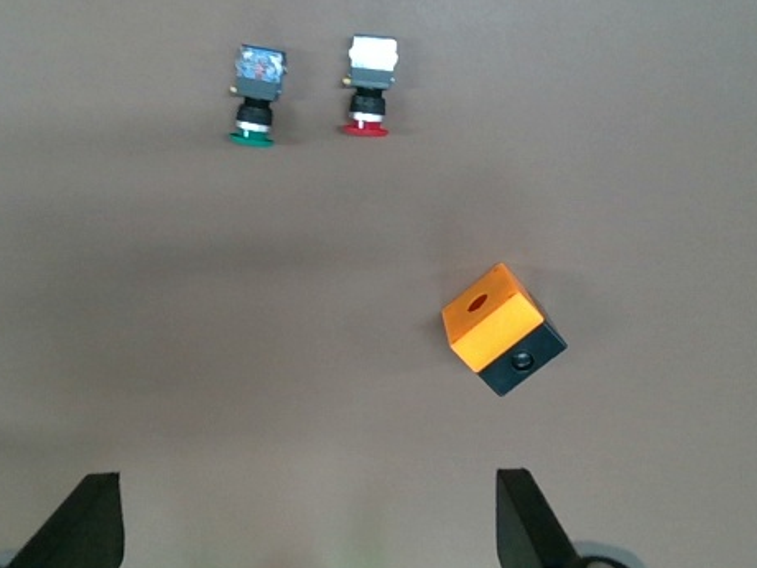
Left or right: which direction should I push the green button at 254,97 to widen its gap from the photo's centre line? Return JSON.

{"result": "left"}

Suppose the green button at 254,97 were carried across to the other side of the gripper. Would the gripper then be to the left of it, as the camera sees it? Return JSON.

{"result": "yes"}

